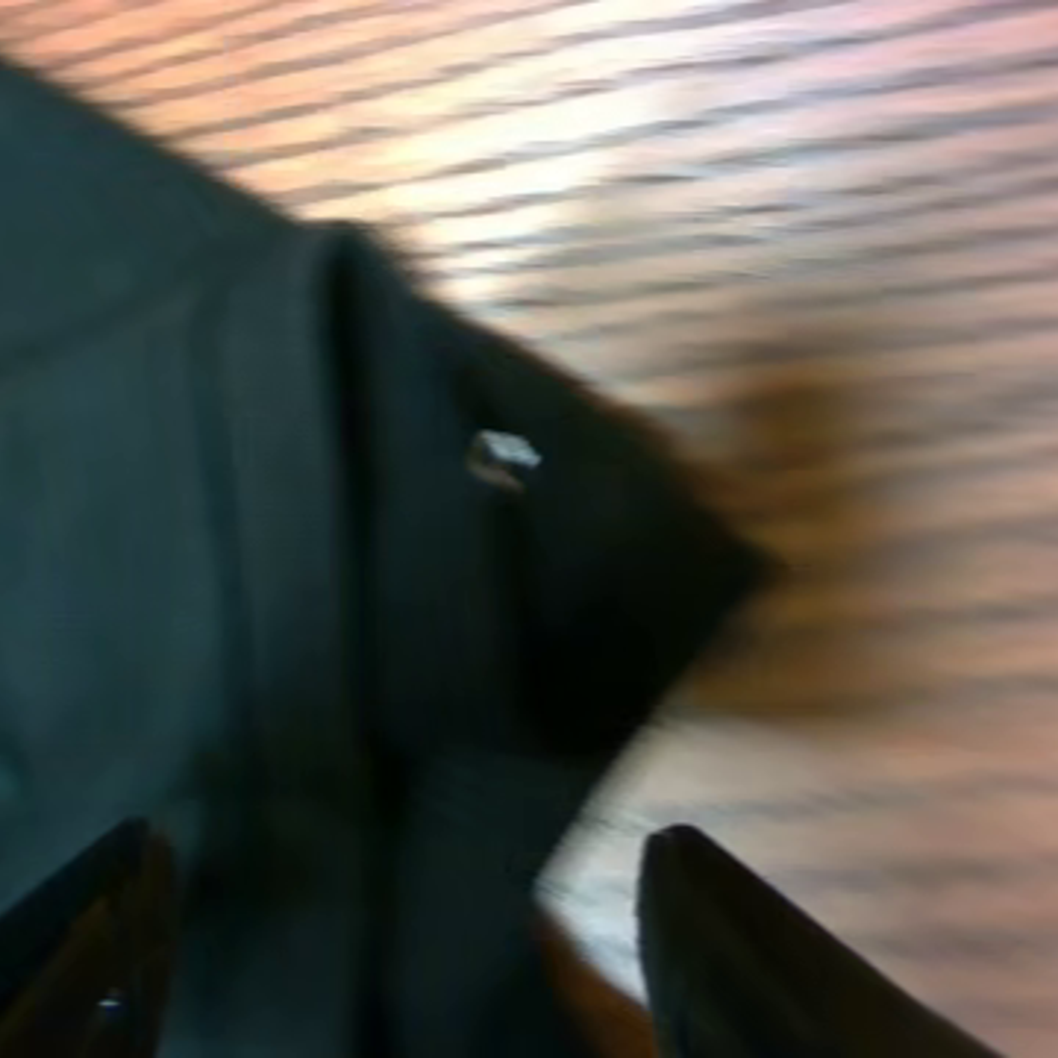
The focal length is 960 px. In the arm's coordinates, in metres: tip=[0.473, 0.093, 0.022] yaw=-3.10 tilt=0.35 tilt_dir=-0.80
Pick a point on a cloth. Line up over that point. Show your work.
Cloth: at (4, 548)
Where the gripper would land: (451, 770)
Gap right in the picture ≈ -0.065 m
Gap up in the picture ≈ 0.024 m
Picture right, in the arm's axes = (cos(yaw), sin(yaw)) = (cos(-3.10), sin(-3.10)) = (-0.999, -0.042)
Picture up, in the arm's axes = (-sin(yaw), cos(yaw)) = (0.042, -0.999)
Move = gap right × picture right + gap up × picture up = -0.065 × (-0.999, -0.042) + 0.024 × (0.042, -0.999) = (0.066, -0.021) m
Goal = tip + move = (0.473, 0.093) + (0.066, -0.021) = (0.539, 0.072) m
Length of the move = √(0.066² + (-0.021)²) = 0.069 m
Lined up already (within 0.02 m)? 0.069 ≥ 0.02, so no
